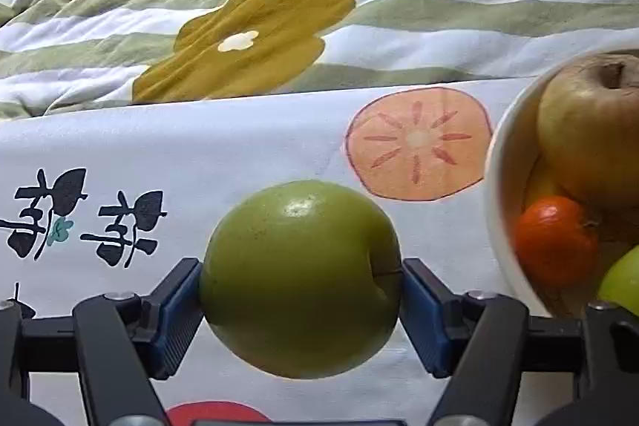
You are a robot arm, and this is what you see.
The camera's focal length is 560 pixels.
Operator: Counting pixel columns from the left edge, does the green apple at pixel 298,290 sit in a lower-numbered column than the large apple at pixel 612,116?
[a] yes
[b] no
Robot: a
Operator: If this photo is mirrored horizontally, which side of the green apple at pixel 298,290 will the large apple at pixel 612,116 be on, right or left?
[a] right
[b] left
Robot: b
